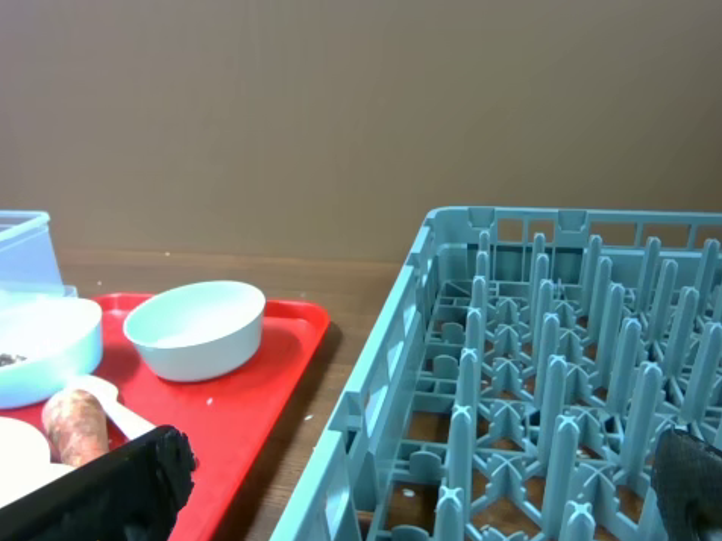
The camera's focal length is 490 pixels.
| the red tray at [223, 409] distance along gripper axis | 9.3 inches |
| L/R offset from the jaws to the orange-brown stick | left by 9.3 inches |
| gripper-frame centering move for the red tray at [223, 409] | left by 6.2 inches, then down by 7.5 inches |
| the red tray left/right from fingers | left by 6.2 inches |
